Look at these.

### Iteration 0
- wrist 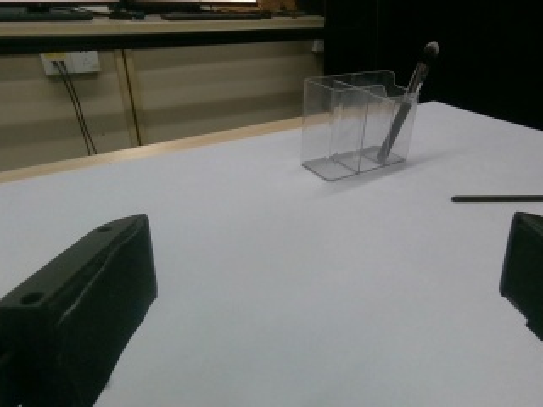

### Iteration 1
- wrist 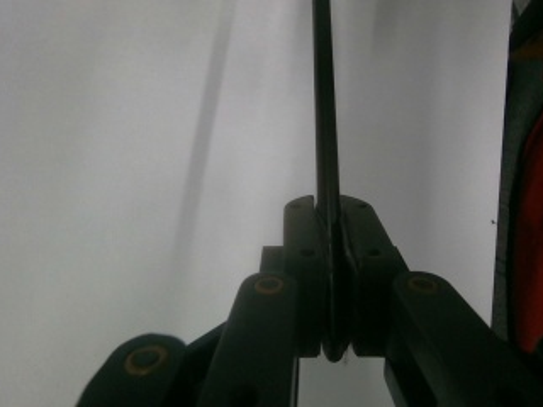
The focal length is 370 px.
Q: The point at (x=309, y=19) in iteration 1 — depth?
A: approx. 18.3 cm

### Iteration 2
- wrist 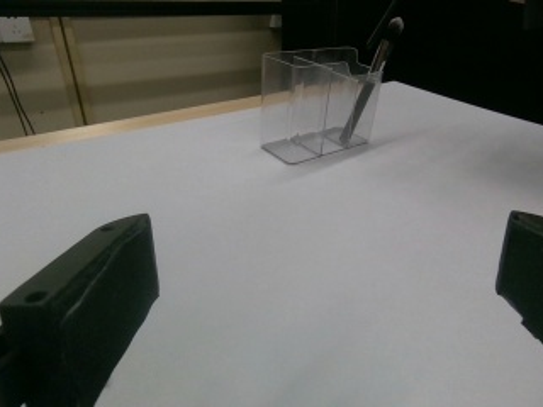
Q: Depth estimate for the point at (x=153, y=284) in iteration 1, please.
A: approx. 15.1 cm
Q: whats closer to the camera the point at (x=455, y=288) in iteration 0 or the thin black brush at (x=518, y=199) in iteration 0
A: the point at (x=455, y=288) in iteration 0
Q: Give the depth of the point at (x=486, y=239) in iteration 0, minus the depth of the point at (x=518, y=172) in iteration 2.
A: -8.6 cm
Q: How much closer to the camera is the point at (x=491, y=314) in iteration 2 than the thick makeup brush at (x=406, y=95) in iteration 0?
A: 18.0 cm
